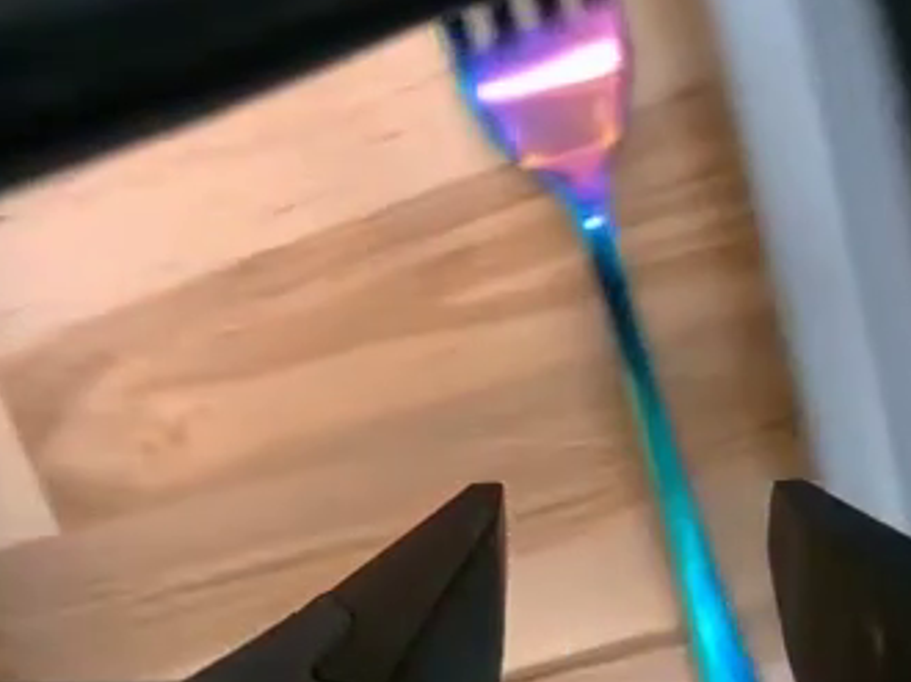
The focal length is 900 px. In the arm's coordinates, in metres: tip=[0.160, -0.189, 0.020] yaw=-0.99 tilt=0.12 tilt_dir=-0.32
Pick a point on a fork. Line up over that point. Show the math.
Fork: at (539, 42)
Spot straight below the gripper: (608, 423)
Offset right in the picture ~ -0.011 m
Offset up in the picture ~ 0.058 m
Picture right, in the arm's axes = (cos(yaw), sin(yaw)) = (cos(-0.99), sin(-0.99)) = (0.549, -0.836)
Picture up, in the arm's axes = (-sin(yaw), cos(yaw)) = (0.836, 0.549)
Move = offset right * picture right + offset up * picture up = -0.011 * (0.549, -0.836) + 0.058 * (0.836, 0.549) = (0.042, 0.041) m
Target = tip + move = (0.160, -0.189) + (0.042, 0.041) = (0.202, -0.148) m
Distance to move = sqrt(0.042**2 + 0.041**2) = 0.059 m
Lined up before the move (within 0.02 m)? 0.059 >= 0.02, so no
